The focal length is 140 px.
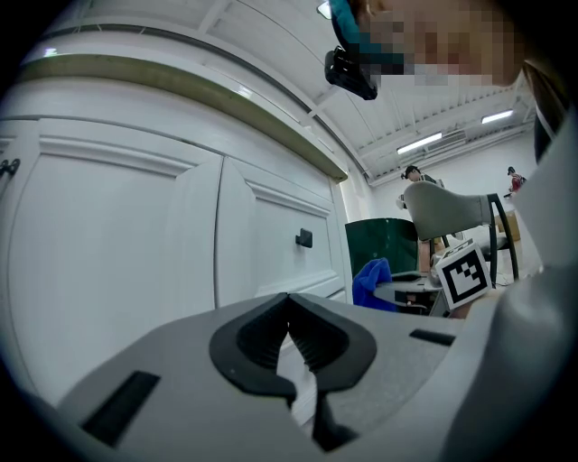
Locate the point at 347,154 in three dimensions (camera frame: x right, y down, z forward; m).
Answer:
(1.448, -1.862, 3.003)

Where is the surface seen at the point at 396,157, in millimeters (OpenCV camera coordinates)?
(2989, -2015, 2976)

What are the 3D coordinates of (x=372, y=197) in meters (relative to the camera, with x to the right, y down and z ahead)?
(2.564, -0.990, 3.760)

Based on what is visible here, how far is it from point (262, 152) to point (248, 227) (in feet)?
0.462

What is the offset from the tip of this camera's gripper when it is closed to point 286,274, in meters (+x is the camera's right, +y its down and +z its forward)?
(-0.012, 0.016, 0.090)

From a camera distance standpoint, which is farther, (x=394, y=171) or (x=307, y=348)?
(x=394, y=171)

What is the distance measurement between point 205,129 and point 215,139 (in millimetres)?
22

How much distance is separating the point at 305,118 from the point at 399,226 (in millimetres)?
2319

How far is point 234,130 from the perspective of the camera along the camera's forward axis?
0.184 meters

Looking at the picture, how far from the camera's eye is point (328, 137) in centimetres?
240.8

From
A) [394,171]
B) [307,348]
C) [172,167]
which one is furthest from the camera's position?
[394,171]

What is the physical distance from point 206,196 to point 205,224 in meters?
0.033

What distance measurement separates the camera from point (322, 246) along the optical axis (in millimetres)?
288

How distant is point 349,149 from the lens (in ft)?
9.328

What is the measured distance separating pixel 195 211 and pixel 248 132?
175 millimetres

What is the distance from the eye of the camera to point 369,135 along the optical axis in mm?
2491

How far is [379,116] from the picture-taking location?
1.995 meters

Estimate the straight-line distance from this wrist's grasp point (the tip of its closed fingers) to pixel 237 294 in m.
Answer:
0.072

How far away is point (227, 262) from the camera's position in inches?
5.43

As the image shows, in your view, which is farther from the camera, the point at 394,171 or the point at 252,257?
the point at 394,171

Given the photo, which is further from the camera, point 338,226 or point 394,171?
point 394,171

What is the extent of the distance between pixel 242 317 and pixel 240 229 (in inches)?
4.25

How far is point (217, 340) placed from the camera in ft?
0.156

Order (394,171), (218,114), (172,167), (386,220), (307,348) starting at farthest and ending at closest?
1. (394,171)
2. (386,220)
3. (218,114)
4. (172,167)
5. (307,348)

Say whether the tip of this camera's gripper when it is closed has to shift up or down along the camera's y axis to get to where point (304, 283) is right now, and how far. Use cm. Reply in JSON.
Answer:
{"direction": "down", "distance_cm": 3.8}

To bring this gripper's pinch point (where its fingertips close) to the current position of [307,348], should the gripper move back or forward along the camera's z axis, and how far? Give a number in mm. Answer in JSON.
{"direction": "back", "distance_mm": 33}

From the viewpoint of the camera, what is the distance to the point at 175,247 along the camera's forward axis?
4.20 inches
